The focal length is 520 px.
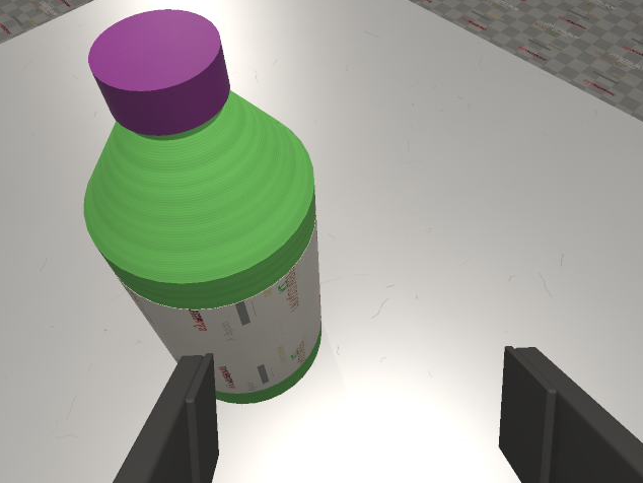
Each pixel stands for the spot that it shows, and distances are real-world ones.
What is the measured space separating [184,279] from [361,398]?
121mm

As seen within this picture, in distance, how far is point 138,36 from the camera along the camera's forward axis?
0.119 m

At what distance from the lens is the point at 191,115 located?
117 millimetres

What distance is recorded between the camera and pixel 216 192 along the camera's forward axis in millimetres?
130

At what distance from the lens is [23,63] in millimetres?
365

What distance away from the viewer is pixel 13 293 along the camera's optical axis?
0.855ft

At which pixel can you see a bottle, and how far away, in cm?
(205, 207), 13.0 cm

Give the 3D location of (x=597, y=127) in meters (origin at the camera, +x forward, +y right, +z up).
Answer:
(0.317, 0.169, 0.070)

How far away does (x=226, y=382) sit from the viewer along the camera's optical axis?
203mm

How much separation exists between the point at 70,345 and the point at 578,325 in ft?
0.792

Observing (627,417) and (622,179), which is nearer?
(627,417)

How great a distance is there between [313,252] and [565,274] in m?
0.153

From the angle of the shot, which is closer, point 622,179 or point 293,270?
point 293,270

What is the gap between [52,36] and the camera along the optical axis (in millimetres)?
383

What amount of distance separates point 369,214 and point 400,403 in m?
0.103

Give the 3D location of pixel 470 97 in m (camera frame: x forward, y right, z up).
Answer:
(0.334, 0.096, 0.093)

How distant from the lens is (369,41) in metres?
0.370
